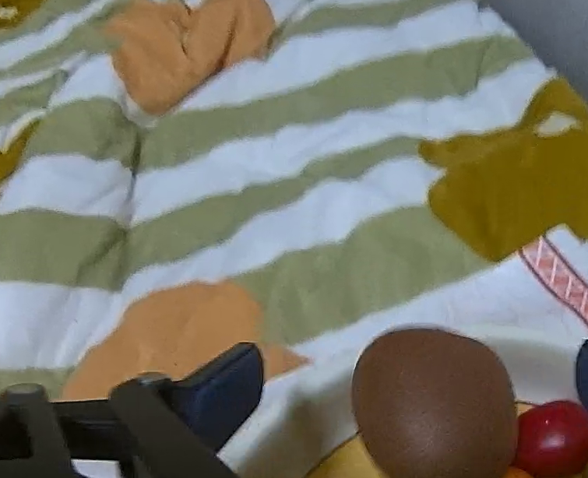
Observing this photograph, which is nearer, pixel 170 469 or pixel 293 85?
pixel 170 469

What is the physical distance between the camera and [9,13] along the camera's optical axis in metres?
0.84

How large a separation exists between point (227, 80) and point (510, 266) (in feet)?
1.57

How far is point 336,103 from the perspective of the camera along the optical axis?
61.4cm

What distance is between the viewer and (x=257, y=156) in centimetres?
58.9

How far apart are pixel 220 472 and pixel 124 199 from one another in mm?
515

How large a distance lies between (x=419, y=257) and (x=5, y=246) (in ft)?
1.16

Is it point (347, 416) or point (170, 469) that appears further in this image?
point (347, 416)

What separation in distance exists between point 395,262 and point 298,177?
16.2 cm

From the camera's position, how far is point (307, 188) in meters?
0.51

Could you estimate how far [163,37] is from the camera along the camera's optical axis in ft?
2.18

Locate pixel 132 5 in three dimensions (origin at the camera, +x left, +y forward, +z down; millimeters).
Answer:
(228, 713, -302)

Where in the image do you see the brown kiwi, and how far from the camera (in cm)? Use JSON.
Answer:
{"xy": [434, 416], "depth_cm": 16.0}

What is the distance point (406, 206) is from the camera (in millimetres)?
443

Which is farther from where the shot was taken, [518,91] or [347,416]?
[518,91]

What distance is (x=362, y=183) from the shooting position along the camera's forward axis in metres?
0.48

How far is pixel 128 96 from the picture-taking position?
2.012 feet

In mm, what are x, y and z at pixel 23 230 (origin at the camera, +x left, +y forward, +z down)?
(244, 481, -6)
